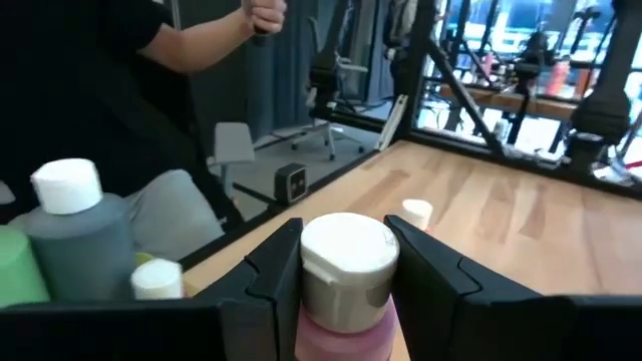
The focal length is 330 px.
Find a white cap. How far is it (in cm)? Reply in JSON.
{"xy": [65, 181], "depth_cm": 17.0}
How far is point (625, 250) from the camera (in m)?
0.439
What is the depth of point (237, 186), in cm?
233.9
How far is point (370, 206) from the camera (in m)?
0.499
